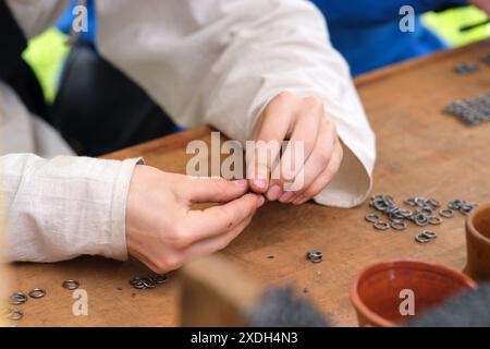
- camera depth of the pile of metal rings at [415, 214]: 1.21 m.
- the spot at pixel [294, 67] to the pile of metal rings at [415, 214] dist: 0.22 m.
- depth to the terracotta bowl at [400, 278]: 0.96 m.
- closest between the spot at pixel [162, 236] and the spot at pixel [293, 4]: The spot at pixel [162, 236].
- straight-line distance the terracotta bowl at [400, 278] to the spot at pixel [162, 236]: 0.23 m.
- the spot at pixel [294, 67] distance from lens: 1.32 m.
- the spot at pixel [136, 67] depth value: 1.56 m.
